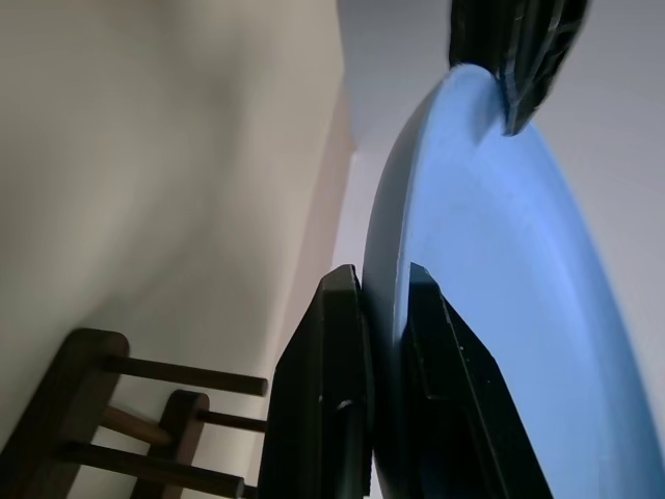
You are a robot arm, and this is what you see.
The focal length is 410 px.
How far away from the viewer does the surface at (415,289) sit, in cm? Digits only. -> 7.5
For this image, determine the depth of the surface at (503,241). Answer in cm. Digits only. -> 17.6
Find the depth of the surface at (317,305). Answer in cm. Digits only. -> 7.2
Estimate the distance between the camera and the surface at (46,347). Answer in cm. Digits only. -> 18.1
